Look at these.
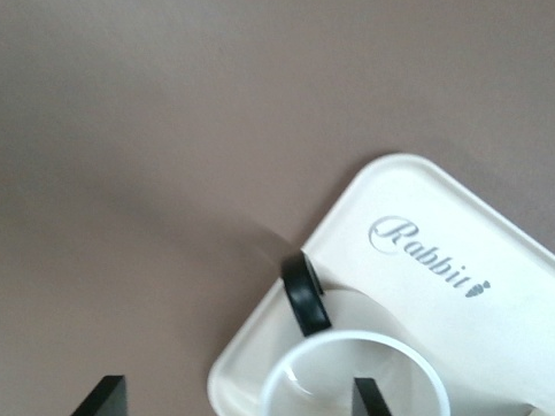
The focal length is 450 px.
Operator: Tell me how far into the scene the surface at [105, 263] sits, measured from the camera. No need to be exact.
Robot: 30 cm.
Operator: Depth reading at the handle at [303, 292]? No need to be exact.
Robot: 22 cm.
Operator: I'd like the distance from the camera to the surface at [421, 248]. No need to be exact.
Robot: 29 cm.
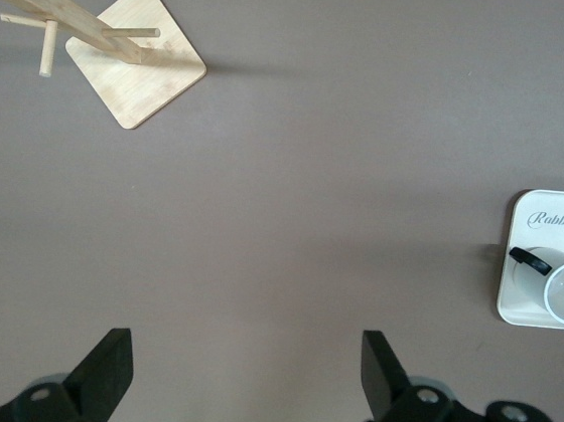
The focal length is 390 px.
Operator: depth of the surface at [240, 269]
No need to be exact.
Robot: 64 cm.
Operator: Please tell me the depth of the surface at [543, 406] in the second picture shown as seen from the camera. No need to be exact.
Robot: 67 cm.
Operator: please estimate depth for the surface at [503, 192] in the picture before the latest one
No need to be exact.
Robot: 29 cm.
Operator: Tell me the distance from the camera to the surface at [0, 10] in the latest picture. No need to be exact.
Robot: 58 cm.
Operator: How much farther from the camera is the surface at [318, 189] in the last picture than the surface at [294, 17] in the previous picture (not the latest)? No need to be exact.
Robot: 33 cm.
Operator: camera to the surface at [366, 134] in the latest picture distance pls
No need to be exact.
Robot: 60 cm.
